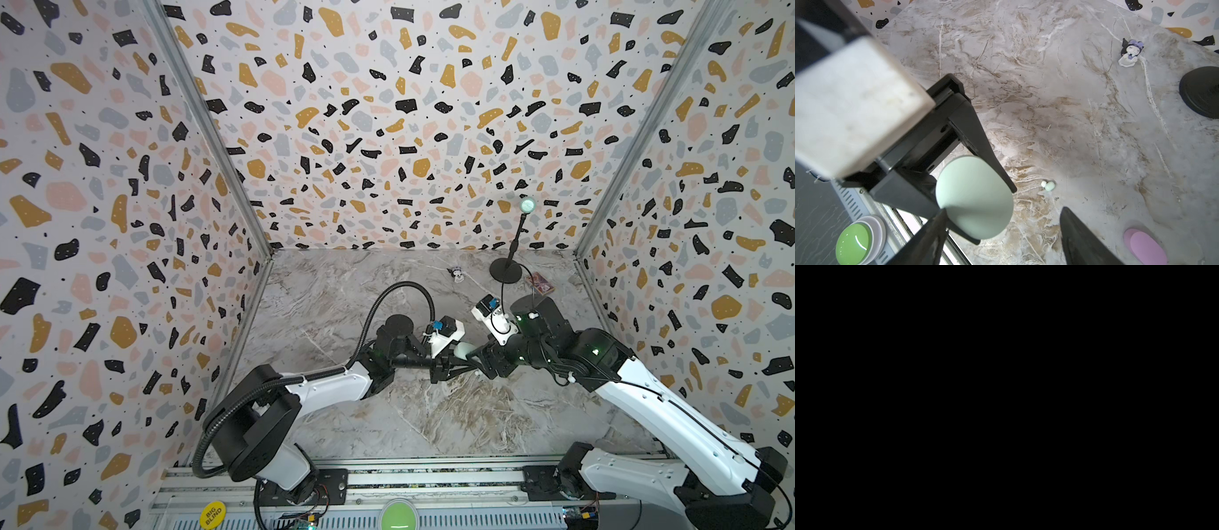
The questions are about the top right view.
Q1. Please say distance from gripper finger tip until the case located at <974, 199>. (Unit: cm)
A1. 2.1 cm

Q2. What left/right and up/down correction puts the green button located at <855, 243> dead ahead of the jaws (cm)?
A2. left 29.6 cm, down 23.4 cm

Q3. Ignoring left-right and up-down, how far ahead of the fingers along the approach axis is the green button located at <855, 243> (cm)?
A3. 11.1 cm

